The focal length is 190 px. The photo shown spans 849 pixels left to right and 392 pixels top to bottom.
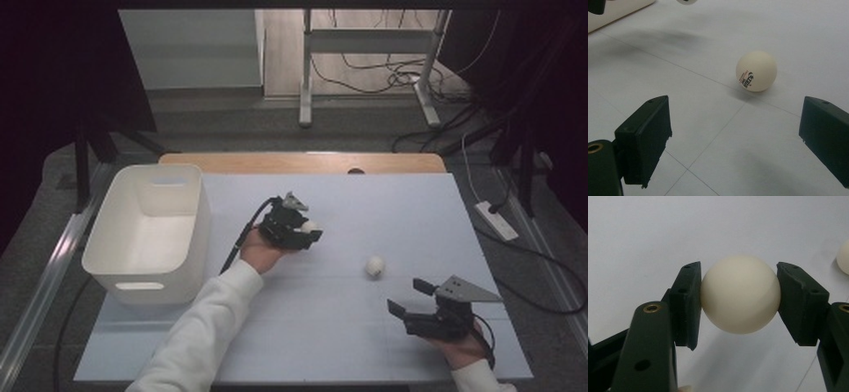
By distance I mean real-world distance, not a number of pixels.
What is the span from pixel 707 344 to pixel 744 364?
3.3 centimetres

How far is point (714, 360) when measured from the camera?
0.487 feet

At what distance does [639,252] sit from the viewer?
0.632 feet

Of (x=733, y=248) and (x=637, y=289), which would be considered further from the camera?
(x=733, y=248)

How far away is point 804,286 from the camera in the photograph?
0.083 m

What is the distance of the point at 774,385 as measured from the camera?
142 millimetres

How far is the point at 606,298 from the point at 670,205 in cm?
13.1

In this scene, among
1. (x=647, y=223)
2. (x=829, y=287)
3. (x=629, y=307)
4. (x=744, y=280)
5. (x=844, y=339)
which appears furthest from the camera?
(x=647, y=223)

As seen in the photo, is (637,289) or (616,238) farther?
(616,238)

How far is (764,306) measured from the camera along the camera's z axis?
0.319ft

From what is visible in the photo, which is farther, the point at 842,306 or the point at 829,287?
the point at 829,287

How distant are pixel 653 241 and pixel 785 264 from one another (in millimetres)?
144

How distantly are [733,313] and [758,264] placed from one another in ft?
0.101

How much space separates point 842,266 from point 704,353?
0.511ft

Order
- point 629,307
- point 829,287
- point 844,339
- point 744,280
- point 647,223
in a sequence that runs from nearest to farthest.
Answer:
1. point 844,339
2. point 744,280
3. point 629,307
4. point 829,287
5. point 647,223

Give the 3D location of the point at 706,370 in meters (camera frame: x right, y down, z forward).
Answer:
(-0.009, 0.058, 0.145)

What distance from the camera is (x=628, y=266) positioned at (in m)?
0.185

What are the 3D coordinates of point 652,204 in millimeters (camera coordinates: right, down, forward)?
(-77, -106, 227)

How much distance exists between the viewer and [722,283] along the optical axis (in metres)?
0.098

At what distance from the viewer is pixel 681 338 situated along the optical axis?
0.088 meters

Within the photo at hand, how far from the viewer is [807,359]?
0.500 ft

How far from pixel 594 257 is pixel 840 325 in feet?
0.684

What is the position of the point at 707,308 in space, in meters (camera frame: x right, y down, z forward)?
(-0.006, 0.008, 0.103)
